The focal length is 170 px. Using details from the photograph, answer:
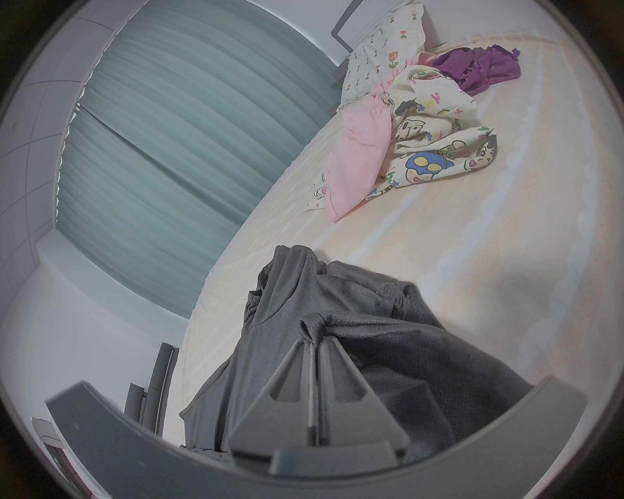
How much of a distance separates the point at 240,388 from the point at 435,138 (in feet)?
1.207

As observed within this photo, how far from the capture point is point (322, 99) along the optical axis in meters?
1.112

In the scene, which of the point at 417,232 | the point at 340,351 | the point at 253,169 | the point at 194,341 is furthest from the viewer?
the point at 253,169

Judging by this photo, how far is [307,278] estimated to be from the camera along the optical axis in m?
0.191

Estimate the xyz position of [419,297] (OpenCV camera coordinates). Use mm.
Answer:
(74, 32, 101)

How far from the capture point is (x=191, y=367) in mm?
428

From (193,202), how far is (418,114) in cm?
166.9

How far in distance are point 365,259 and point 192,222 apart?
1717 mm

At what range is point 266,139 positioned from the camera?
1.188 meters

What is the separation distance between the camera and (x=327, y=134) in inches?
26.60

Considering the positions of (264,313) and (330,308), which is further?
(264,313)

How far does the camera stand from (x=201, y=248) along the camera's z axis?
1.532m

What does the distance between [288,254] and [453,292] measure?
191mm

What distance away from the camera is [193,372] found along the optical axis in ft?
1.263

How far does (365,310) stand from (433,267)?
6.0cm

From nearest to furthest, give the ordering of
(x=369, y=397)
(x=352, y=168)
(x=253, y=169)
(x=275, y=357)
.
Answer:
(x=369, y=397) → (x=275, y=357) → (x=352, y=168) → (x=253, y=169)

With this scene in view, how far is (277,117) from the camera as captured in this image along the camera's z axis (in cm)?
111.5

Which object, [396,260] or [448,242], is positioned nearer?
[448,242]

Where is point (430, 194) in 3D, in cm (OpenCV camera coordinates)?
(11.5, -5.4, 13.9)

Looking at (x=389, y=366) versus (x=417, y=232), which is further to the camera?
(x=417, y=232)

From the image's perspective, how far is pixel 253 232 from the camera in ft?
2.162

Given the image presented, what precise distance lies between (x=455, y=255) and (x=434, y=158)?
0.103 m

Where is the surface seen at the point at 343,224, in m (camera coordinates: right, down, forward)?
(0.043, -0.034, 0.222)
